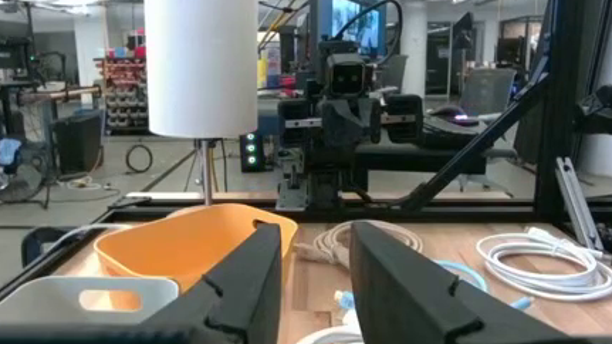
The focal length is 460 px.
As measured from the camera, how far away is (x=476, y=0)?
14.149 ft

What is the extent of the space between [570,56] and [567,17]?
0.177ft

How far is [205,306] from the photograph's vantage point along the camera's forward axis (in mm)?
66

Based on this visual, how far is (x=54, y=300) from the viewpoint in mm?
399

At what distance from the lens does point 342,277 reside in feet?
1.614

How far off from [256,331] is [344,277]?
17.13 inches

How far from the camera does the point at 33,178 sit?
124.49 inches

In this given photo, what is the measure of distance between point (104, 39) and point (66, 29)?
38.7 cm

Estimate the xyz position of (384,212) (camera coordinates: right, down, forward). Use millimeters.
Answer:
(115, 60, 701)

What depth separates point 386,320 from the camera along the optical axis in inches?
3.17

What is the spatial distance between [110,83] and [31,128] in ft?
3.218

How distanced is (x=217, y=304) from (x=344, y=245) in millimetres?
510

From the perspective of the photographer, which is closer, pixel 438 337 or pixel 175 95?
pixel 438 337

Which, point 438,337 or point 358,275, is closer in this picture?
point 438,337

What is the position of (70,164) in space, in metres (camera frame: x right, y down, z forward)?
(-1.795, -0.058, 3.366)

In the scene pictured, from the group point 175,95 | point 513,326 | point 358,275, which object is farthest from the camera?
point 175,95

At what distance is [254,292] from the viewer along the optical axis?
0.070 meters

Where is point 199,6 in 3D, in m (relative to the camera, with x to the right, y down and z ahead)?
(-0.122, -0.189, 0.512)

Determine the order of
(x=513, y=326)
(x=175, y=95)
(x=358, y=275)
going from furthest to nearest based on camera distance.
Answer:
(x=175, y=95) > (x=358, y=275) > (x=513, y=326)

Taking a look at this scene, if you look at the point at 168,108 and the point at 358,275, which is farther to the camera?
the point at 168,108

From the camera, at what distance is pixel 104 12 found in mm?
4516

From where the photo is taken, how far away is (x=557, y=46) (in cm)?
67.3

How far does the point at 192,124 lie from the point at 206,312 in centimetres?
51.1
